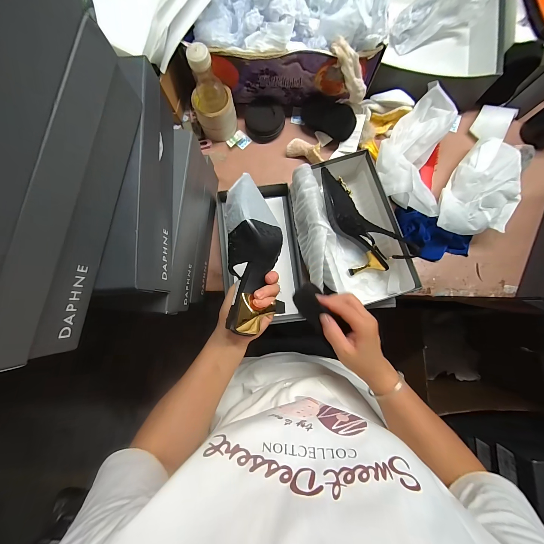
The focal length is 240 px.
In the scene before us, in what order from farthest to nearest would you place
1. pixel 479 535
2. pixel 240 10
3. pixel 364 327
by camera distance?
pixel 240 10, pixel 364 327, pixel 479 535

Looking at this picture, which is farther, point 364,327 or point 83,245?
point 364,327

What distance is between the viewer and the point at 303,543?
0.560 feet

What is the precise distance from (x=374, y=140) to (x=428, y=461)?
619 mm

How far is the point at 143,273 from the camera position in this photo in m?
0.287

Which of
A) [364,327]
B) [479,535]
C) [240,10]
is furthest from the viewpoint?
[240,10]

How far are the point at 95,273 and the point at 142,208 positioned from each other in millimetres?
89

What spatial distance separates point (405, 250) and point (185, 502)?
473 millimetres

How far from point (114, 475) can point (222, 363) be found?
6.22 inches

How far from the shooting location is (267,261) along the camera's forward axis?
0.360m

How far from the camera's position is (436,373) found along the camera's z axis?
103.5 cm

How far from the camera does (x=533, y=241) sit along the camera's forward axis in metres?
0.541

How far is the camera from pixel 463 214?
499mm

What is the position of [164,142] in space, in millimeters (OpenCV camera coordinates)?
(-155, -188, 353)

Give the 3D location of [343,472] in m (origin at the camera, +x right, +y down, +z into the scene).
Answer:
(0.065, 0.182, 0.221)

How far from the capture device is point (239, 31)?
484 millimetres

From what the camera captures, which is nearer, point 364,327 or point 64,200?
point 64,200

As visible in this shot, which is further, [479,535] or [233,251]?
[233,251]

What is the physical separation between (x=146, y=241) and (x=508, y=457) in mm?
888

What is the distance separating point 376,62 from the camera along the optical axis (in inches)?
18.97

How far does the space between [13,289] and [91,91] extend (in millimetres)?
184

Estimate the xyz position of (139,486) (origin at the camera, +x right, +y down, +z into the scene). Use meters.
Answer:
(-0.128, 0.208, 0.236)

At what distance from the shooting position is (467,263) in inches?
21.39
